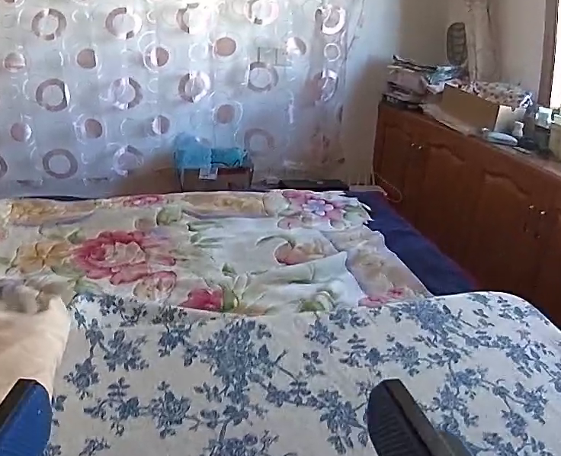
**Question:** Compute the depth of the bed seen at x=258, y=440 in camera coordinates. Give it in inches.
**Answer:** 12.4 in

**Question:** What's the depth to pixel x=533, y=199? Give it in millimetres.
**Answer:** 1493 mm

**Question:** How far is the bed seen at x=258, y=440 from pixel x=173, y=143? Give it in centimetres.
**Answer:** 187.7 cm

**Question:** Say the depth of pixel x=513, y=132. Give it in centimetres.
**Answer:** 175.8 cm

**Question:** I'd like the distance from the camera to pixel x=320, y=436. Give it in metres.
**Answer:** 0.325 m

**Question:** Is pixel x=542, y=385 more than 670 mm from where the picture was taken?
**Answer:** no

